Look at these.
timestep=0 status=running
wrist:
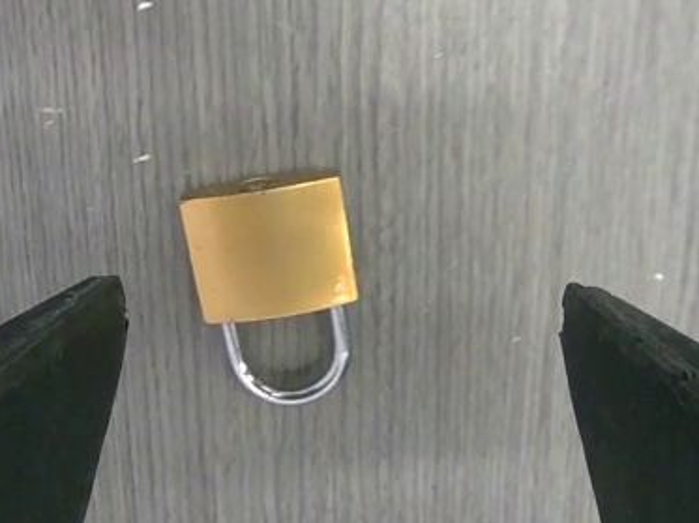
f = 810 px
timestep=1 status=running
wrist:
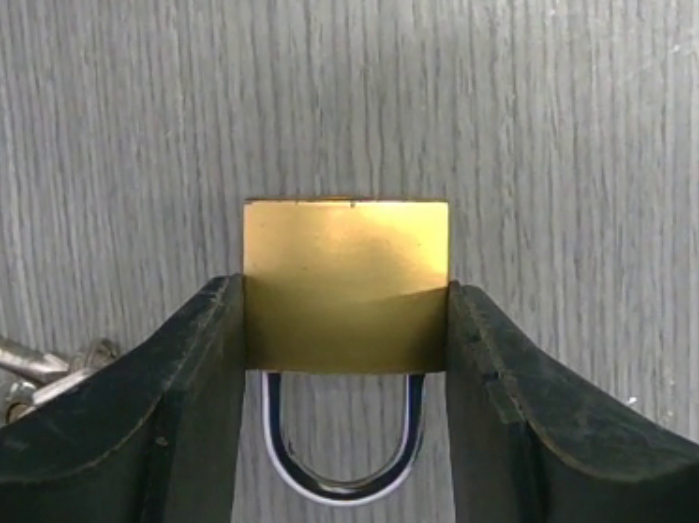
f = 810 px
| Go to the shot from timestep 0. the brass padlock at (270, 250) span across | 3.7 centimeters |
